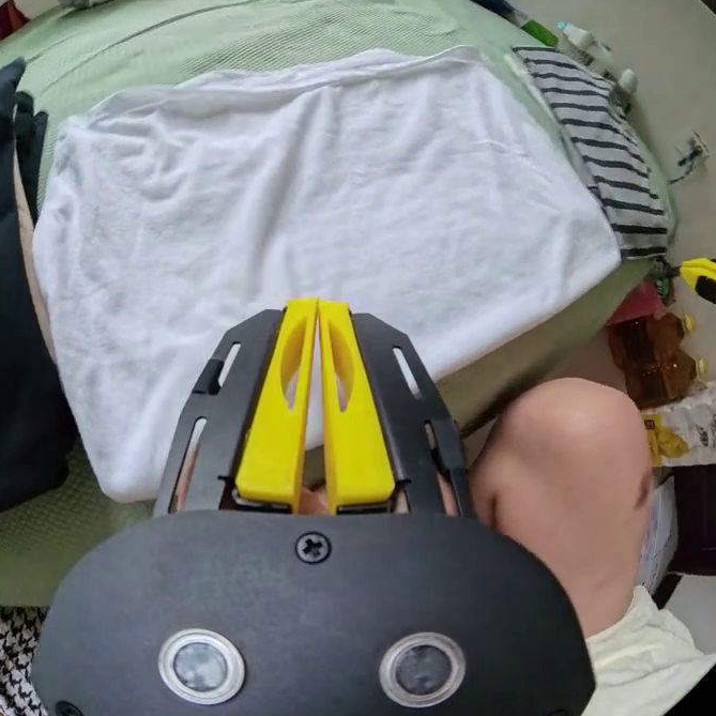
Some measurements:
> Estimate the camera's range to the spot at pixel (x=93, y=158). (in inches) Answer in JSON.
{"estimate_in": 8.1}
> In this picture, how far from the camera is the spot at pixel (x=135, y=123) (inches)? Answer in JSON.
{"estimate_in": 9.2}
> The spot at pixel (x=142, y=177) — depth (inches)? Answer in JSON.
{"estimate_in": 9.2}
